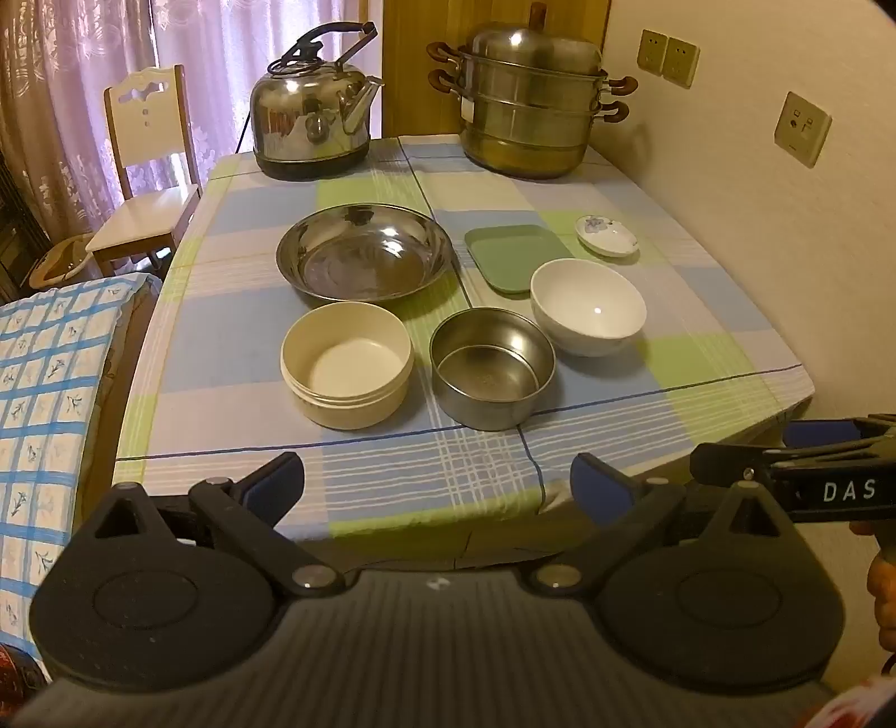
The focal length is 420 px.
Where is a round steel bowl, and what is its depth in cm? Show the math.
Position in the image: (374, 253)
Edge pixels: (276, 253), (452, 253)
Span in pixels = 452 - 276 = 176 px
Real span ≈ 21.1 cm
Distance = focal length · real span / span in pixels = 420 · 21.1 / 176 = 50.4 cm
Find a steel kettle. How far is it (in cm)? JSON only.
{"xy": [309, 110], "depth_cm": 57.7}
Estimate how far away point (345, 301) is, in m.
0.386
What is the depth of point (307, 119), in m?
0.587
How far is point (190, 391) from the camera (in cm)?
36.1
